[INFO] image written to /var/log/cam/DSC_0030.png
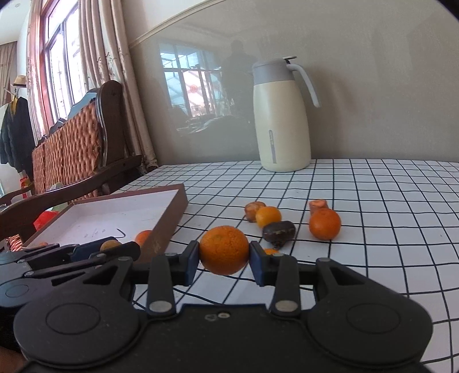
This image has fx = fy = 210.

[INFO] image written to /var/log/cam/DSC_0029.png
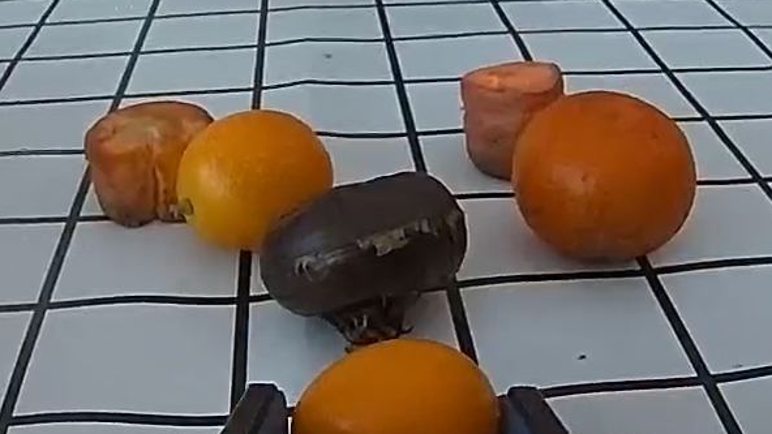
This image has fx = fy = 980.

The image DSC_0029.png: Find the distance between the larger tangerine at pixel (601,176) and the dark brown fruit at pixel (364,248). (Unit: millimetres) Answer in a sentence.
The vector from the larger tangerine at pixel (601,176) to the dark brown fruit at pixel (364,248) has a length of 57 millimetres.
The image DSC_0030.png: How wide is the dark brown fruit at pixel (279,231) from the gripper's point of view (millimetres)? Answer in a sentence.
For the dark brown fruit at pixel (279,231), the width is 38 millimetres.
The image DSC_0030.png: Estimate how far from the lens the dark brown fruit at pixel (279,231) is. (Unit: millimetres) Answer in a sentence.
The distance from the camera to the dark brown fruit at pixel (279,231) is 245 millimetres.
